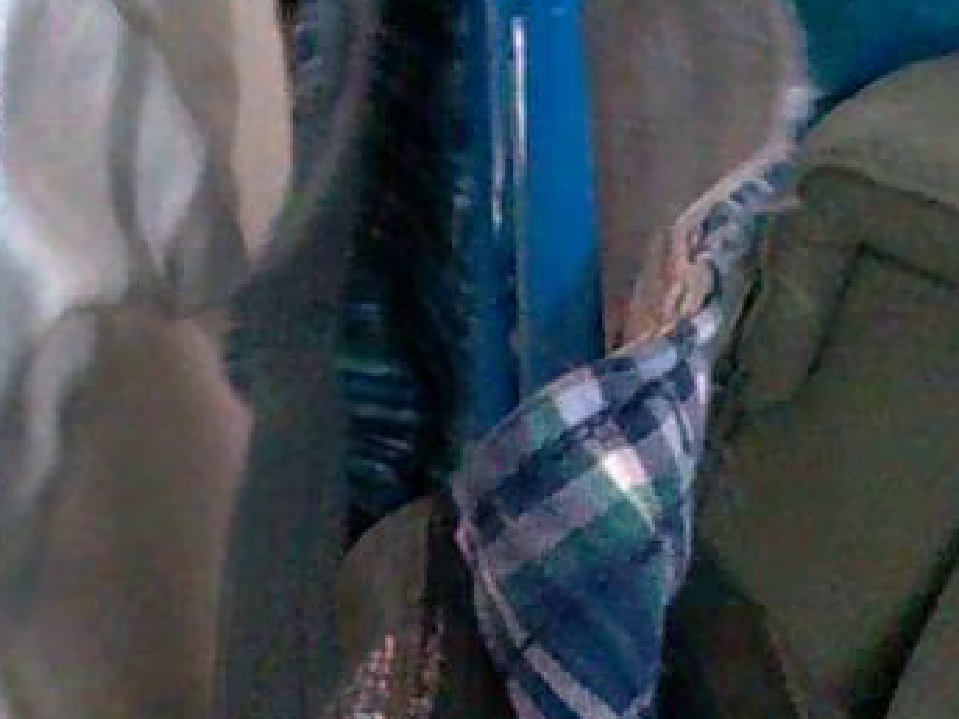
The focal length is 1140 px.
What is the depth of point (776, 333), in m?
0.70
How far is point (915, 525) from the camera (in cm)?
65.8
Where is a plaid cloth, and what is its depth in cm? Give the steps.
Position in the image: (572, 494)
Endpoints: (478, 445), (692, 496)
Apparent span = √((692 - 478)² + (496 - 445)²) = 220 px
Real span ≈ 1.3 cm
Depth = focal length · real span / apparent span = 1140 · 1.3 / 220 = 6.7 cm
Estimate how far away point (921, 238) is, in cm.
58.3
